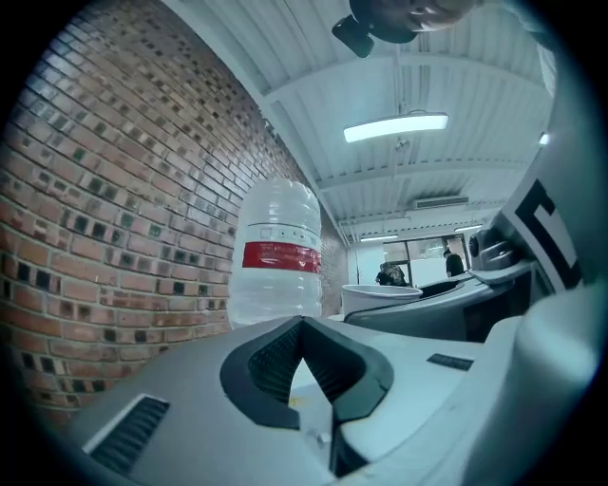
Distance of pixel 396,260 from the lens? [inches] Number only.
177.3
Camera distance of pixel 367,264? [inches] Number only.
168.3
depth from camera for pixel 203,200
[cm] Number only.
55.3
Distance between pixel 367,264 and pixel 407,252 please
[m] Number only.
1.712
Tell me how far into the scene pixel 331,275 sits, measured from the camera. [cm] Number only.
258.0
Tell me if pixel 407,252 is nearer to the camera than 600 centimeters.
Yes.
